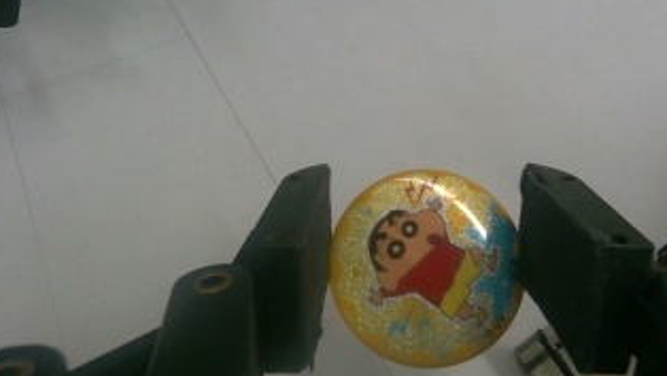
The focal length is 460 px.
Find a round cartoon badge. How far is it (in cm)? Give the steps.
Pixel: (425, 289)
Edge pixels: (426, 171), (426, 366)
Span in pixels = 366 - 171 = 195 px
Physical span ≈ 3.6 cm
Depth = focal length · physical span / span in pixels = 460 · 3.6 / 195 = 8.5 cm
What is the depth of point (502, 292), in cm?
8.4
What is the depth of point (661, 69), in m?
0.246
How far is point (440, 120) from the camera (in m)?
0.221
